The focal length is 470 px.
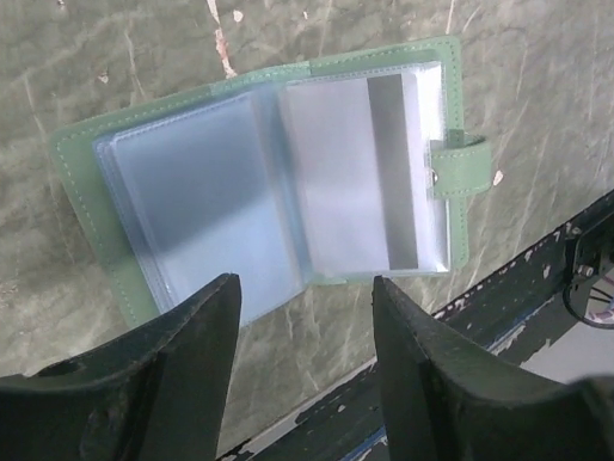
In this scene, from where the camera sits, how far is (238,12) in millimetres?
174

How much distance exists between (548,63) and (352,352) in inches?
8.86

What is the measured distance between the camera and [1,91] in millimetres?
141

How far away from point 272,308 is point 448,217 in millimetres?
88

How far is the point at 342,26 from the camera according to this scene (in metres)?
0.20

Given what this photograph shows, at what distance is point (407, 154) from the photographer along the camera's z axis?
19.3 cm

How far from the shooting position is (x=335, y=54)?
20.3 centimetres

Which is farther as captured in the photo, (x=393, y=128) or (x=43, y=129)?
(x=393, y=128)

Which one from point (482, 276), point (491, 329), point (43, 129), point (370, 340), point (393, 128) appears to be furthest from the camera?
point (491, 329)

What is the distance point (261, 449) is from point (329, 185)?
0.15 m

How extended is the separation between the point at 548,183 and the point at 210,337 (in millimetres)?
304

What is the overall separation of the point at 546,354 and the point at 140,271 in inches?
15.35

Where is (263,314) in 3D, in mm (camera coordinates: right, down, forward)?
(-19, 37, 208)

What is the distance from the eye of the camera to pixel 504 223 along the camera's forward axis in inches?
12.72

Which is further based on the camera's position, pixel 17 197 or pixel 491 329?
pixel 491 329

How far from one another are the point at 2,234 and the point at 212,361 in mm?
81

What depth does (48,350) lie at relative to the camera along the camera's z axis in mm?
85

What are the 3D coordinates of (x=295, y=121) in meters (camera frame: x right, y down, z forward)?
(-0.004, -0.043, 0.185)

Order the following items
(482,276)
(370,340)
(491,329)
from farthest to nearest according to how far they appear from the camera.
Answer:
(491,329) > (482,276) > (370,340)

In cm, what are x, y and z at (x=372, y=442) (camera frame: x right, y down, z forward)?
(4.2, 13.7, 29.9)

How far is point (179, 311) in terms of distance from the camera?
12.7 centimetres

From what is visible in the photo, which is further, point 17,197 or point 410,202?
point 410,202

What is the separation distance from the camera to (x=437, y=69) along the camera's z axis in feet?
0.58
